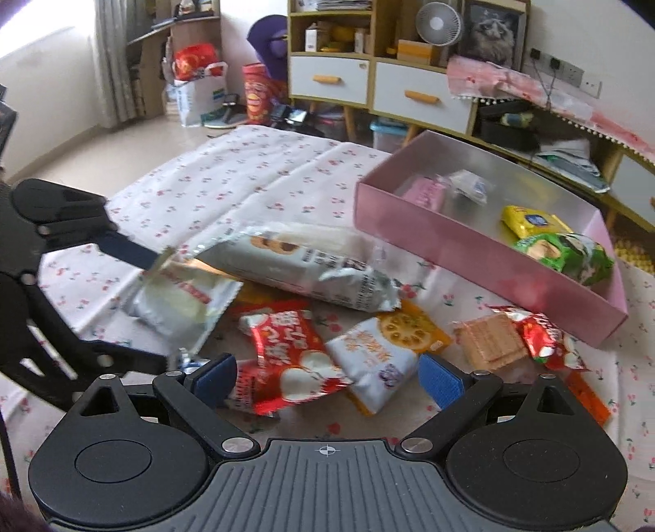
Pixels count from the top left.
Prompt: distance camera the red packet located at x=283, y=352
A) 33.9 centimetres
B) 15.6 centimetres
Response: B

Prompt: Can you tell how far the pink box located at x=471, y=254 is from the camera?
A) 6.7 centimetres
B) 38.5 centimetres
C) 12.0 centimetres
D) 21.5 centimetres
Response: D

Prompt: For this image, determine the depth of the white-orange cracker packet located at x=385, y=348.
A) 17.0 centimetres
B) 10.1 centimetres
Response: A

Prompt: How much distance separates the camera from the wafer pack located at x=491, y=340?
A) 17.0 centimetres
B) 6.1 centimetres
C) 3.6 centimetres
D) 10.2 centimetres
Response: A

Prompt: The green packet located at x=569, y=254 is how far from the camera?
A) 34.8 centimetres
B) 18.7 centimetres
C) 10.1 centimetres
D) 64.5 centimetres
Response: B

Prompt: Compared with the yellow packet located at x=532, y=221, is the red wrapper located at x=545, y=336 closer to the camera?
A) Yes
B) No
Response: A

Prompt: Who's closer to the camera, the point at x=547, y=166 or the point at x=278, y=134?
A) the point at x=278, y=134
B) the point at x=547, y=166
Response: A

